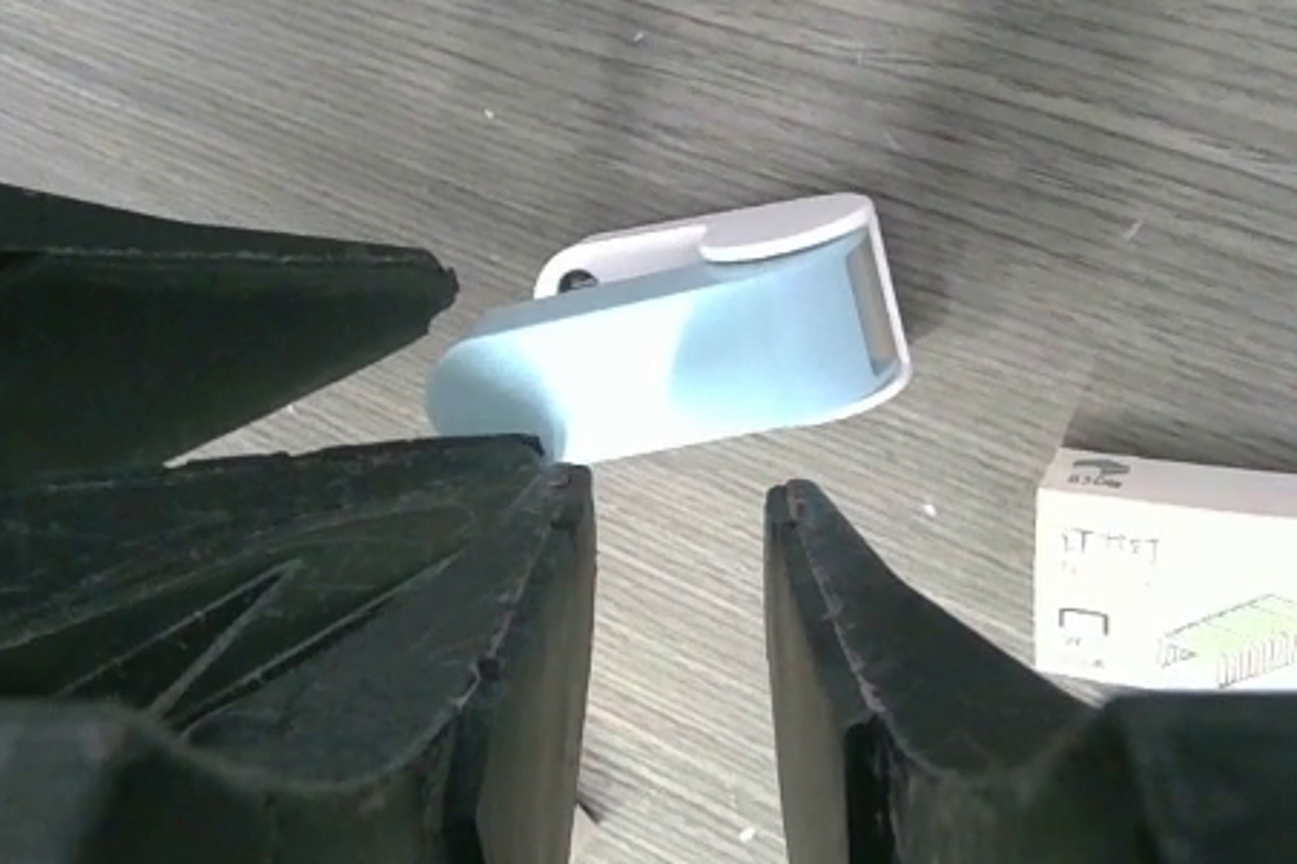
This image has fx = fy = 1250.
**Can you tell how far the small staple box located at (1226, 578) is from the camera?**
roughly 0.165 metres

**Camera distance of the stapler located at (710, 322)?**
roughly 0.167 metres

